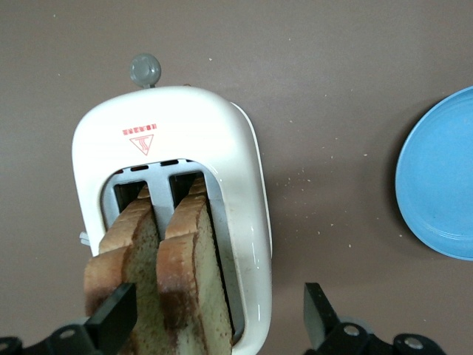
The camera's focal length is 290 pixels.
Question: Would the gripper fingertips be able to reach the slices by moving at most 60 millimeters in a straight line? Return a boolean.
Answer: True

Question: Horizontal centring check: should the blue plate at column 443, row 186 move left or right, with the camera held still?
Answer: Left.

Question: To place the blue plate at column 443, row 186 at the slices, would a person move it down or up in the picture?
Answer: Down.

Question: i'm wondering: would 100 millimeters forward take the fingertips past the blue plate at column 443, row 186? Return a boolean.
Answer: False

